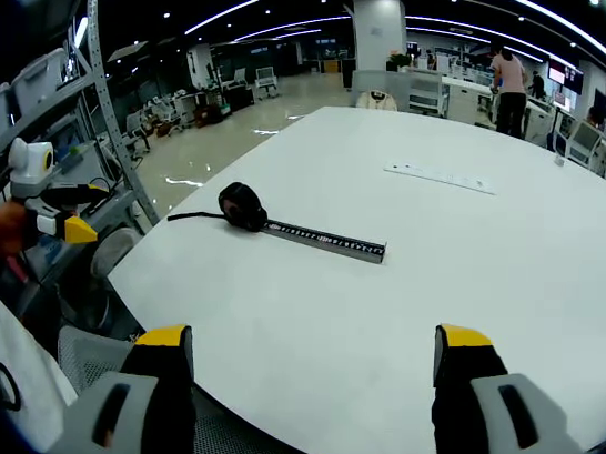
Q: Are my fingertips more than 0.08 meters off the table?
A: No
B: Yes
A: B
